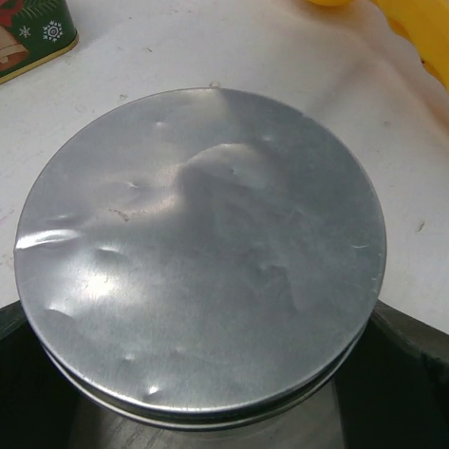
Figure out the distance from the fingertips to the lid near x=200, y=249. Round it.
0.06 m
